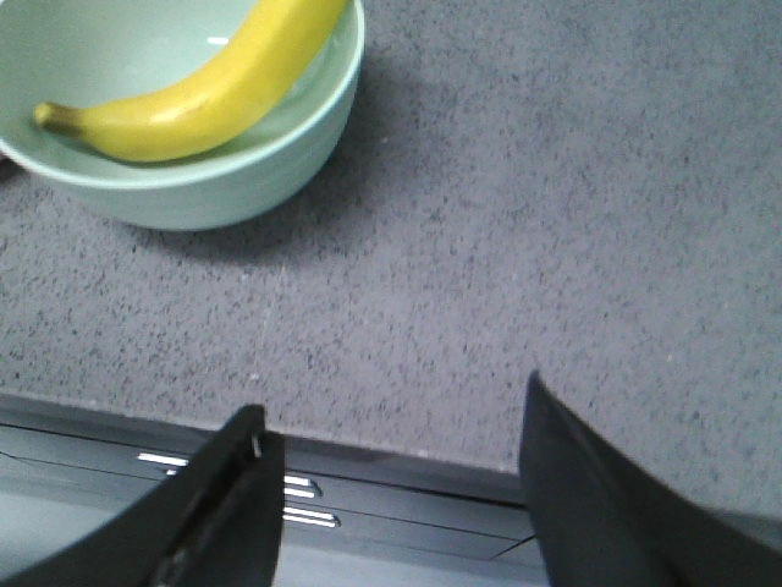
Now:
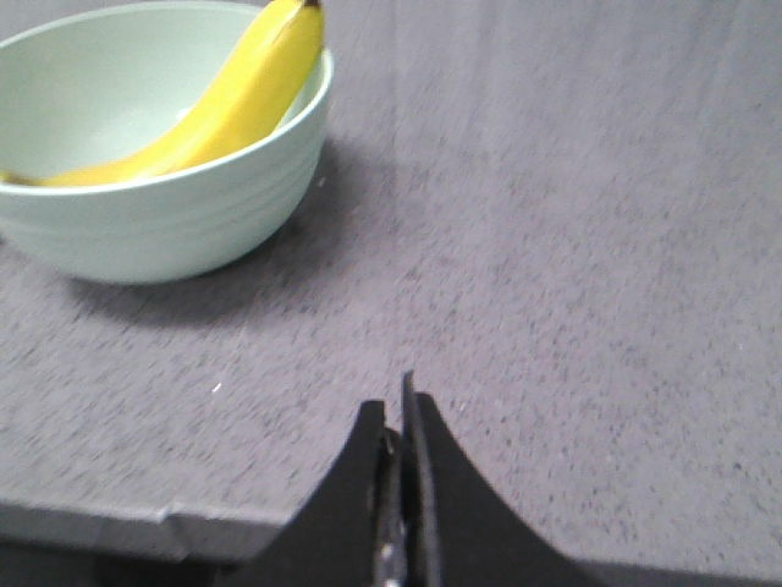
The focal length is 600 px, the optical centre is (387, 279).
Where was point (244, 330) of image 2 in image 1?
[285, 268]
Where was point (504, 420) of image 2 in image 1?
[507, 365]
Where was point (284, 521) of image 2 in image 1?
[328, 440]
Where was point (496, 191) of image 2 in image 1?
[524, 123]
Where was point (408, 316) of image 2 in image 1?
[431, 260]
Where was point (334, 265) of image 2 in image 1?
[364, 203]
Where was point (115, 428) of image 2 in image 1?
[183, 356]
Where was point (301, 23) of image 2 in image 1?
out of view
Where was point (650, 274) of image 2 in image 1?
[658, 226]
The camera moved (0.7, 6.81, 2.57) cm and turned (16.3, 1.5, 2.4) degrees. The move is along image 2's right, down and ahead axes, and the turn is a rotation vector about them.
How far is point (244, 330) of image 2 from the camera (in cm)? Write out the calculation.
Same point in image 1: (285, 268)
Lens distortion: small
With the camera's turn undone = (285, 268) rotated by (-16.3, -1.5, -2.4) degrees = (268, 448)
Parallax in y = 448 − 330 = 118 px
Pixels from centre = 448 − 279 = 169 px
Depth = (focal length × move down − pixels from centre × move ahead) ÷ parallax = (600 × 6.81 − 169 × 2.57) ÷ 118 = (4086 − 434.33) ÷ 118 = 3651.67 ÷ 118 = 30.9 cm
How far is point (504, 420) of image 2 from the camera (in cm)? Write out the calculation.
Same point in image 1: (507, 365)
Lens distortion: small
With the camera's turn undone = (507, 365) rotated by (-16.3, -1.5, -2.4) degrees = (508, 545)
Parallax in y = 545 − 420 = 125 px
Pixels from centre = 545 − 279 = 266 px
Depth = (focal length × move down − pixels from centre × move ahead) ÷ parallax = (600 × 6.81 − 266 × 2.57) ÷ 125 = (4086 − 683.62) ÷ 125 = 3402.38 ÷ 125 = 27.2 cm
